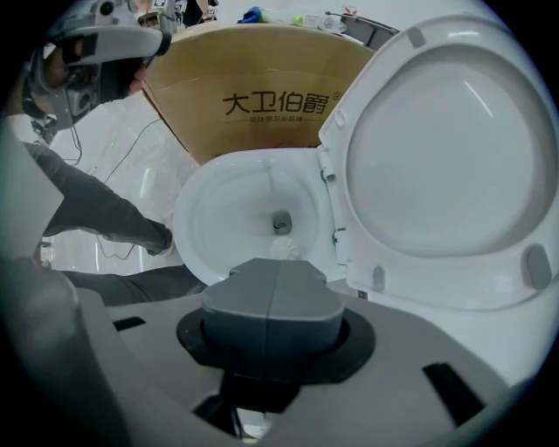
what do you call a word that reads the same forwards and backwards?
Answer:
a palindrome
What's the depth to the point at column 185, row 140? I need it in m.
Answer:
0.427 metres
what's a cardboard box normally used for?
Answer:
it's used for packing, storing or shipping things.
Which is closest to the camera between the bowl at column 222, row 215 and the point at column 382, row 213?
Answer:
the point at column 382, row 213
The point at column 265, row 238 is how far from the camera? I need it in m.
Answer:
0.462 metres
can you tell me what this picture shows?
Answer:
a wrist or gripper camera looks down at a white toilet with its seat and lid raised, next to a cardboard box with chinese writing, with a person's legs in dark trousers off to the left.
